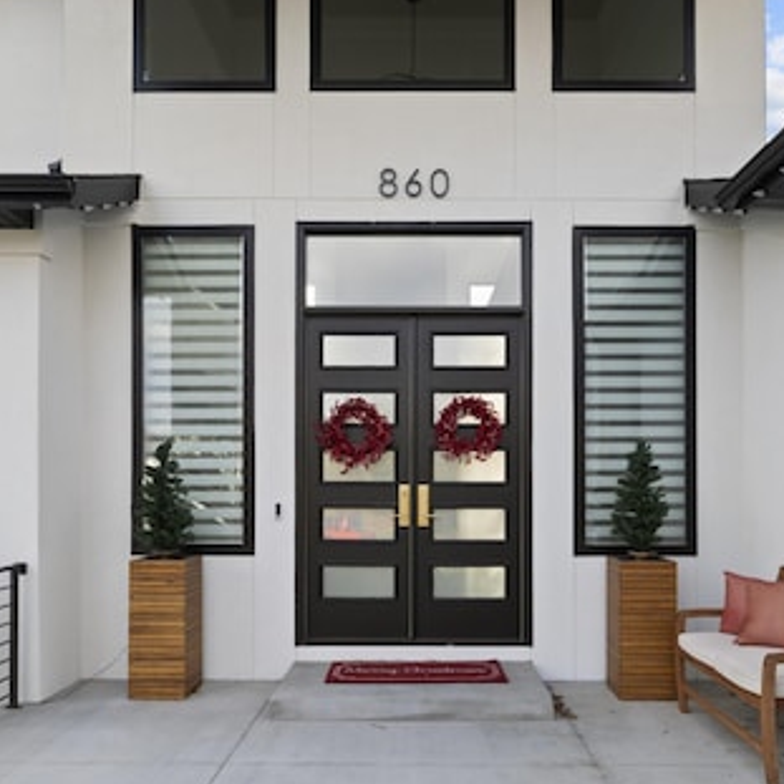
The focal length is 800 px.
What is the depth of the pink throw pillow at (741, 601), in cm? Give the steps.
Endpoints: (745, 575), (731, 635)
True span: about 35.9 cm
Span in pixels = sqrt((745 - 731)^2 + (635 - 575)^2) = 62 px
Distance = focal length * true span / span in pixels = 800 * 35.9 / 62 = 463.2 cm
